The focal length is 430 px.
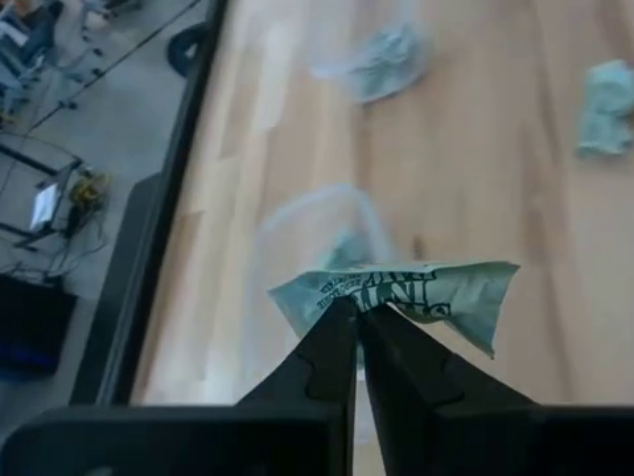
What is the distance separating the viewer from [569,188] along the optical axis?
22.0 cm

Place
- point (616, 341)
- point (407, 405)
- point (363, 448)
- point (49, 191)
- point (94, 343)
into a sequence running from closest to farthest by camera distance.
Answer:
1. point (407, 405)
2. point (616, 341)
3. point (363, 448)
4. point (94, 343)
5. point (49, 191)

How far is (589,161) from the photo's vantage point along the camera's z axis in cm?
21.9

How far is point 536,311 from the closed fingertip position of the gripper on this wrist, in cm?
13.9

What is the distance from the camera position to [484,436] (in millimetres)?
43

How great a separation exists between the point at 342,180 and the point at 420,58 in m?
0.11

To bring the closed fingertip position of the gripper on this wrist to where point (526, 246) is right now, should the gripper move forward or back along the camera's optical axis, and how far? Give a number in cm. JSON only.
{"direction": "forward", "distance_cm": 11.4}

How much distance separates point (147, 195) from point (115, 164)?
2.064 ft

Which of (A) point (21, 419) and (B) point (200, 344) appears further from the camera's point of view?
(A) point (21, 419)

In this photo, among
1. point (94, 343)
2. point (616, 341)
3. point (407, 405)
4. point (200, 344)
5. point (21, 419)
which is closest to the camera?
point (407, 405)

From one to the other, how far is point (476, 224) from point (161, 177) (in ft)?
1.15

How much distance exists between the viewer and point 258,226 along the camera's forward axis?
363 mm

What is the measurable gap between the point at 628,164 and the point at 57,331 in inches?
105.71

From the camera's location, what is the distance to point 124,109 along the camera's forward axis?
306.9cm

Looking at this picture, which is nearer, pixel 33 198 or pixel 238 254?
pixel 238 254

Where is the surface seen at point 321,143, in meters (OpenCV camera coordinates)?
(0.004, -0.078, 0.355)

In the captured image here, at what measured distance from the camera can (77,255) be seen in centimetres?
262.0

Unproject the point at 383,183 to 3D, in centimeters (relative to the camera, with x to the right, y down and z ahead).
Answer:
(4.7, -3.8, 29.9)

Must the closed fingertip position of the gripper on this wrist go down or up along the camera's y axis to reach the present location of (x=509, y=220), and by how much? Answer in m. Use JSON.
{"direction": "up", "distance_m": 0.030}

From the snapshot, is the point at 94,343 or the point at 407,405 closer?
the point at 407,405

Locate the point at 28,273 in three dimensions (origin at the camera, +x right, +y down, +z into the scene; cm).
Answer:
(-185.6, 22.5, 274.0)

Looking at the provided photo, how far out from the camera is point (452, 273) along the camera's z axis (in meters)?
0.10

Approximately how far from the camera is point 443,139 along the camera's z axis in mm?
282

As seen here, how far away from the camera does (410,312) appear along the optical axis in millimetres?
99

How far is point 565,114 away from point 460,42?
0.10 metres

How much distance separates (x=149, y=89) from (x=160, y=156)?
775 millimetres

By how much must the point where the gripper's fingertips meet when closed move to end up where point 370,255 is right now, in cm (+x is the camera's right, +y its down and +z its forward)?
(2.4, -0.8, 17.1)
